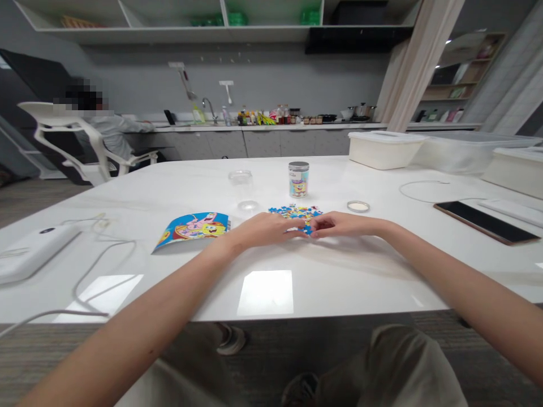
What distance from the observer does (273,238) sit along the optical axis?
28.6cm

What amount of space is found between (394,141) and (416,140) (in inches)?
3.13

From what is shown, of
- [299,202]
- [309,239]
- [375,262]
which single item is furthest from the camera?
[299,202]

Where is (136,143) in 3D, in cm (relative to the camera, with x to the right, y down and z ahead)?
(-140.0, -83.0, 201.5)

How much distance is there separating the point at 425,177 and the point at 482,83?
272.2cm

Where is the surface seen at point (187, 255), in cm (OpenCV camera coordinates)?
(-14.8, 12.4, 33.1)

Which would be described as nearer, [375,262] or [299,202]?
[375,262]

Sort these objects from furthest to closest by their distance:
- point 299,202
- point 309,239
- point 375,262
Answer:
point 299,202, point 309,239, point 375,262

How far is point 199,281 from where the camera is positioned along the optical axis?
0.772 feet

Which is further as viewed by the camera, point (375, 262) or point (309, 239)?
point (309, 239)

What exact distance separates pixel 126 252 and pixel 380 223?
0.454 meters

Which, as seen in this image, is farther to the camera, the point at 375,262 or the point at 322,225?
the point at 322,225

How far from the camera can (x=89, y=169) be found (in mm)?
1751

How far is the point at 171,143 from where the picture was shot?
6.973ft

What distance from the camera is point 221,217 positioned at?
0.403 m

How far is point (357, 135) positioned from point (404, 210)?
1.805 ft

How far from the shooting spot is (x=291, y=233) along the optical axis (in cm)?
31.7

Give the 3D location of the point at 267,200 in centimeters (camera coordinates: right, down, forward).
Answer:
(-0.9, -0.9, 50.3)

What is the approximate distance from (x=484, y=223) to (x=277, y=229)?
44.2cm

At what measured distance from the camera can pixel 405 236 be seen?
0.801 ft

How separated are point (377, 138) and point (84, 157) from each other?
7.796 feet

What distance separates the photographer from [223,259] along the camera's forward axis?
26.1 cm

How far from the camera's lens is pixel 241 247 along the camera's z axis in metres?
0.275
